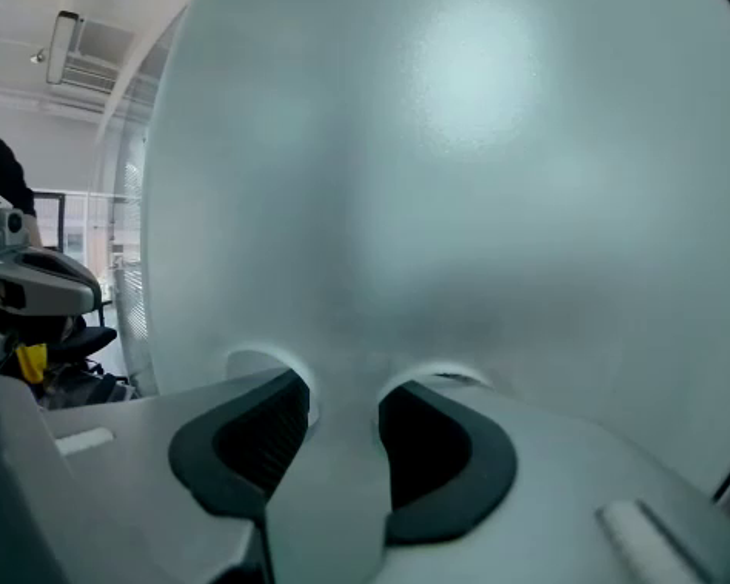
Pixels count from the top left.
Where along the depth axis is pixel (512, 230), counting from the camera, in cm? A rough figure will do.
around 24 cm
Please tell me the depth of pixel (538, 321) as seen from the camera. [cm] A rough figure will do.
around 25 cm
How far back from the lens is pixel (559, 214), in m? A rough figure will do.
around 0.22 m
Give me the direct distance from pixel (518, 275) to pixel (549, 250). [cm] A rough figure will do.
around 5 cm
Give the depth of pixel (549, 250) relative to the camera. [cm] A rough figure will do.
around 23 cm
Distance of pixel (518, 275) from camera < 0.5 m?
yes
